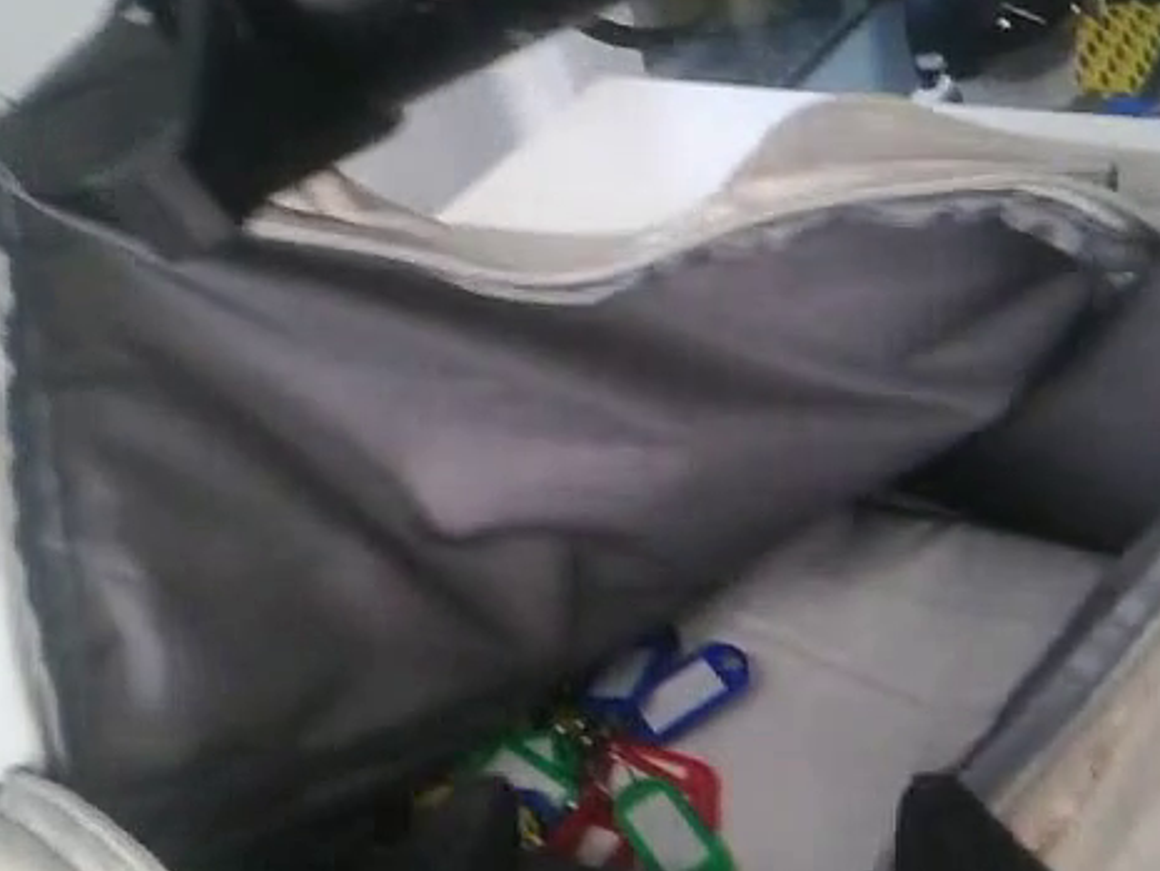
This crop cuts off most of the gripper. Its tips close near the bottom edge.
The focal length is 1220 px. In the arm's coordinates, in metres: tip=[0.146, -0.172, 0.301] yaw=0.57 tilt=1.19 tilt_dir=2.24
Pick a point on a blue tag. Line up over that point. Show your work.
Blue tag: pixel (707, 680)
Where the gripper would land: below the image
Offset right in the image ≈ -0.044 m
Offset up in the image ≈ 0.190 m
Image right, in the arm's axes = (cos(yaw), sin(yaw)) = (cos(0.57), sin(0.57)) = (0.842, 0.540)
Image up, in the arm's axes = (-sin(yaw), cos(yaw)) = (-0.540, 0.842)
Move = offset right × image right + offset up × image up = -0.044 × (0.842, 0.540) + 0.190 × (-0.540, 0.842) = (-0.140, 0.136) m
Target = tip + move = (0.146, -0.172) + (-0.140, 0.136) = (0.006, -0.036) m
Length of the move = √((-0.140)² + 0.136²) = 0.195 m
Lined up already (within 0.02 m)? 0.195 ≥ 0.02, so no
